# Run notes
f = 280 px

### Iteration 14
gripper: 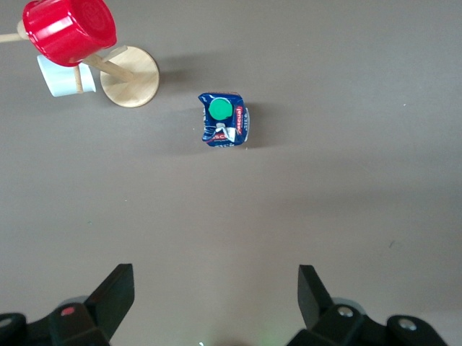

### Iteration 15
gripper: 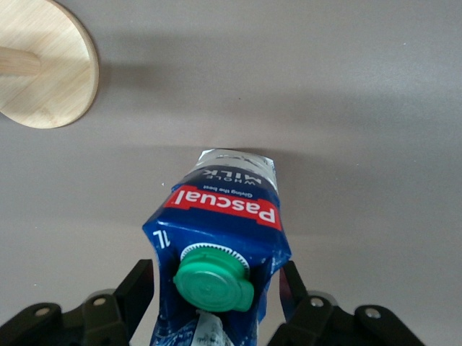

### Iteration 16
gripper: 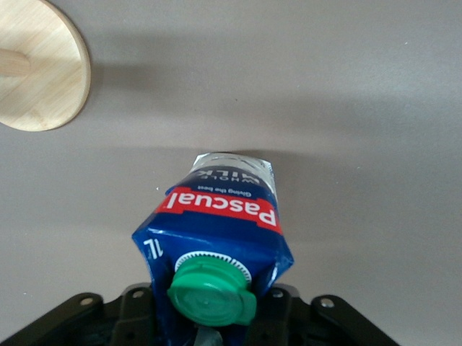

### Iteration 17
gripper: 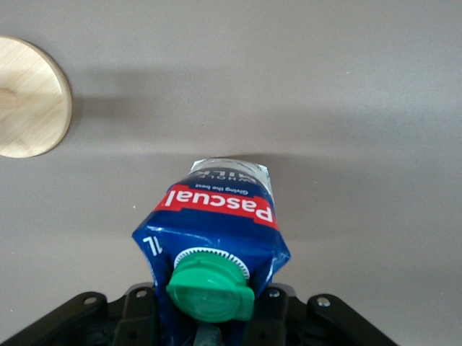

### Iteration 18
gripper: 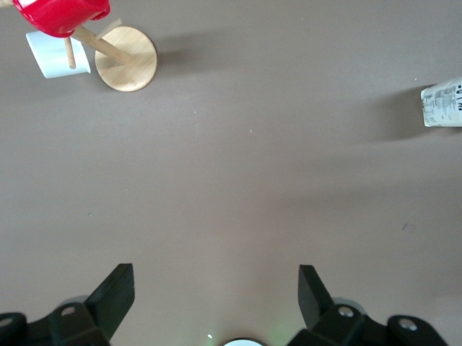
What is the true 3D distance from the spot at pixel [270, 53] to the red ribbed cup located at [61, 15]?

37.3 cm

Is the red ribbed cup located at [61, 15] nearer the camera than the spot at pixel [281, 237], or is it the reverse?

the red ribbed cup located at [61, 15]

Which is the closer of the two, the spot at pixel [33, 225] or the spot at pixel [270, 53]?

the spot at pixel [270, 53]

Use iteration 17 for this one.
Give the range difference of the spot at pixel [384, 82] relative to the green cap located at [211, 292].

17.7 cm

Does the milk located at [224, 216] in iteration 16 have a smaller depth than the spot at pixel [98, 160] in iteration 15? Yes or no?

yes

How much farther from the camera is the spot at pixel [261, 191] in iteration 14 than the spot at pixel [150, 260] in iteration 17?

50.6 cm

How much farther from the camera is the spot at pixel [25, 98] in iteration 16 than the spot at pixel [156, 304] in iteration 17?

15.8 cm

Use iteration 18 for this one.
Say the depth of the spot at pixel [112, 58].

50.3 cm

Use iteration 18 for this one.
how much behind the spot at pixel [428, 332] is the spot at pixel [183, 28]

45.8 cm

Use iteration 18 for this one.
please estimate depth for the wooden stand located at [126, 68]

55.9 cm

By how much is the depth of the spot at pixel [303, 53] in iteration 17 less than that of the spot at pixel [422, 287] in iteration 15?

4.9 cm

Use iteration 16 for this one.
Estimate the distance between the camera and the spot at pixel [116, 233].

31.7 cm

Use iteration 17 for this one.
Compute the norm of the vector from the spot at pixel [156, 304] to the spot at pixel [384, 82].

29.8 cm

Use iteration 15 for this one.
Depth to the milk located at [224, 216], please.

13.1 cm

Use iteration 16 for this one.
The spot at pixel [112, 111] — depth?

27.9 cm

